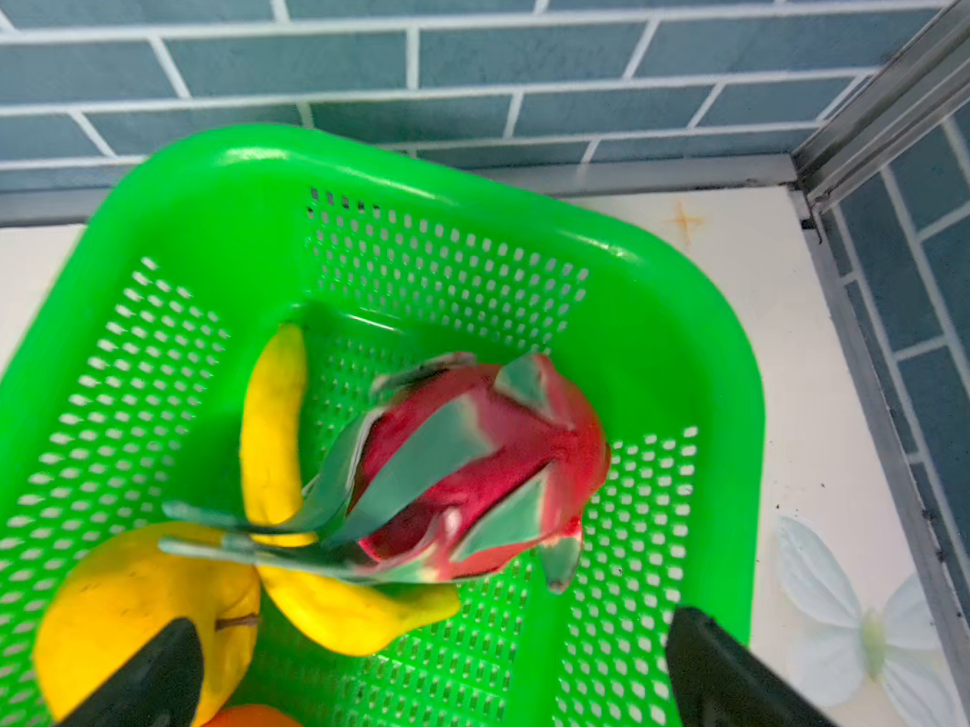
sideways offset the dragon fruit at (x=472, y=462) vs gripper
17 mm right.
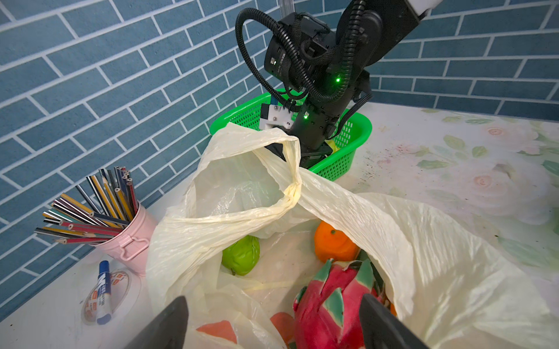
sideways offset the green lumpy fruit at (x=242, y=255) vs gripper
45 mm left.
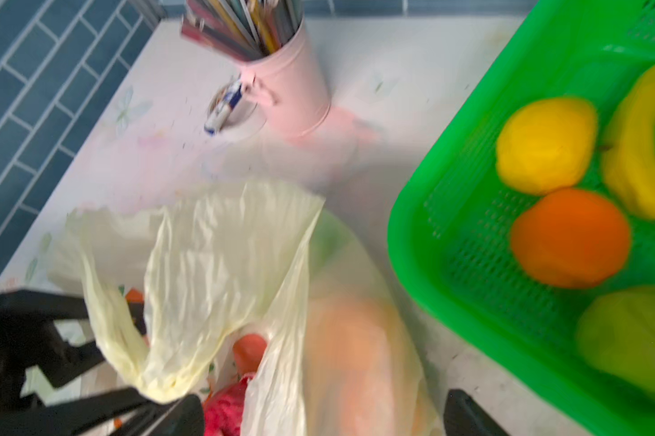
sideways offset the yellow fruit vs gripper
183 mm right.
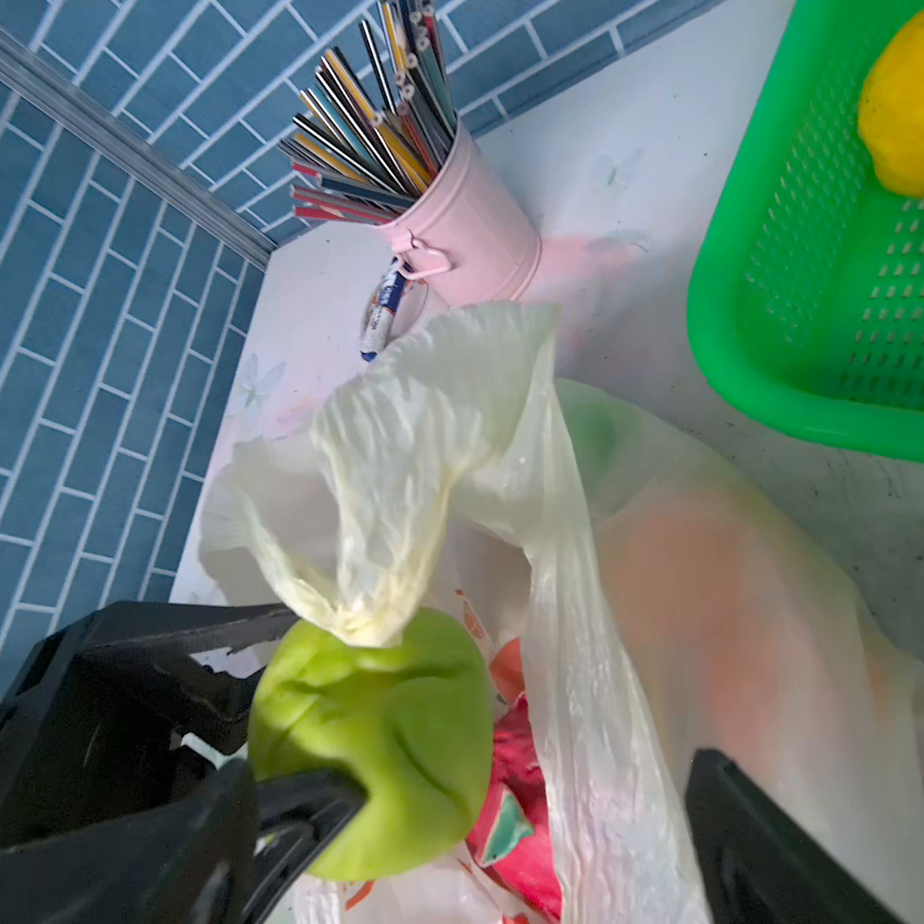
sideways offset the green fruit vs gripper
18 mm left.
